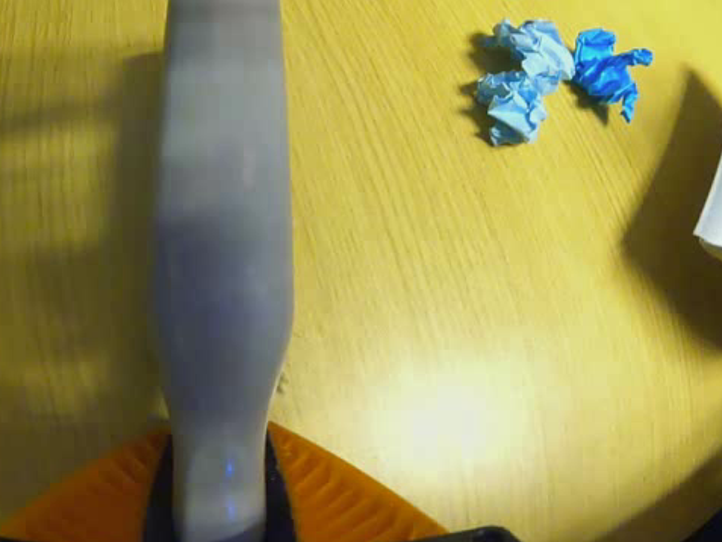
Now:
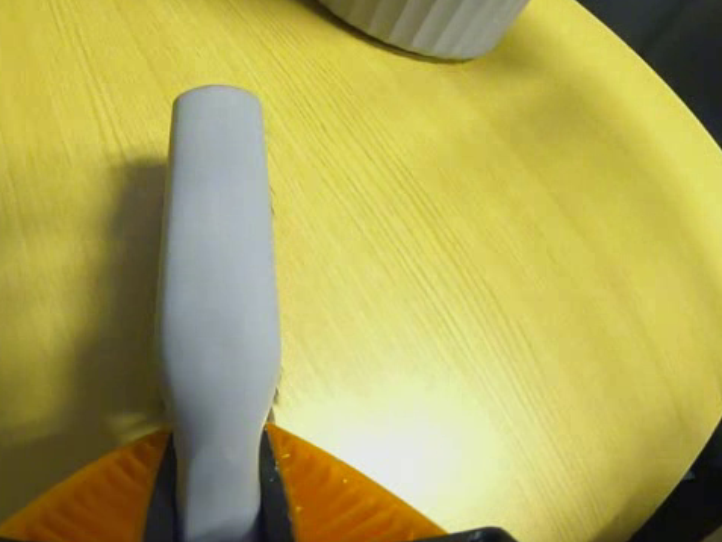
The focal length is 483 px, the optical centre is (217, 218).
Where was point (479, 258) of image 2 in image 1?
[634, 178]
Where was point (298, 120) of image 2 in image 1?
[469, 5]
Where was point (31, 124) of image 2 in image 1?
out of view
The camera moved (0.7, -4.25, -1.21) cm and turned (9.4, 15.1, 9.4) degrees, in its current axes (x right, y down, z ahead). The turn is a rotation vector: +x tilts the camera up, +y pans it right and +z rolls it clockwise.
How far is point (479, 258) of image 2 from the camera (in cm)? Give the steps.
Same point in image 1: (634, 178)
Lens distortion: too large to triangulate
Estimated depth ≈ 23.1 cm
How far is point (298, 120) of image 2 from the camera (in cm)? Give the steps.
Same point in image 1: (469, 5)
Lens distortion: too large to triangulate
Estimated depth ≈ 26.5 cm
